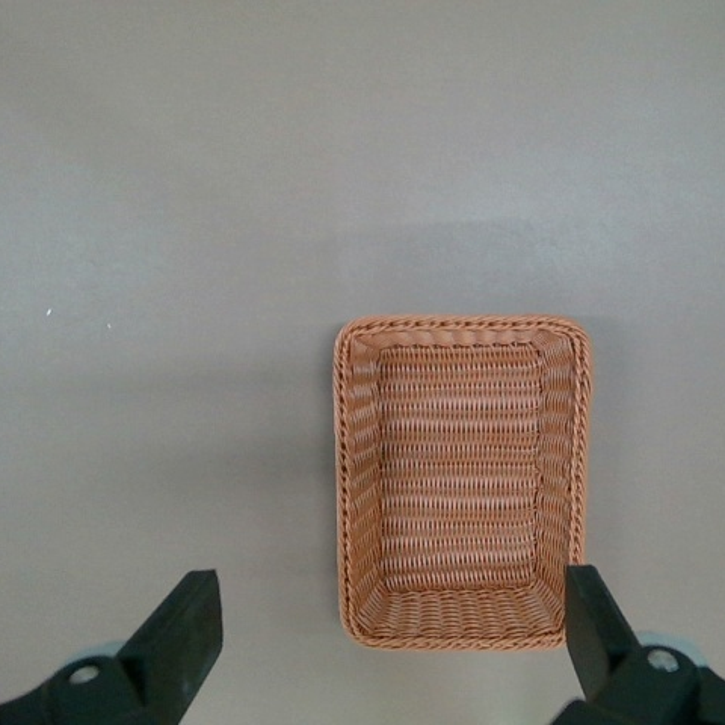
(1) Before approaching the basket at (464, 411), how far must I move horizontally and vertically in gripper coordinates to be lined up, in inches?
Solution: 1.9in right / 1.6in down.
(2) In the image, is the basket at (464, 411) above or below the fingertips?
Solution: Above.
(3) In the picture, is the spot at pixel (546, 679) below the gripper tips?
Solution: Yes.
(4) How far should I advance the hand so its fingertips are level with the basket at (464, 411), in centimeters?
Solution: 43.9cm.
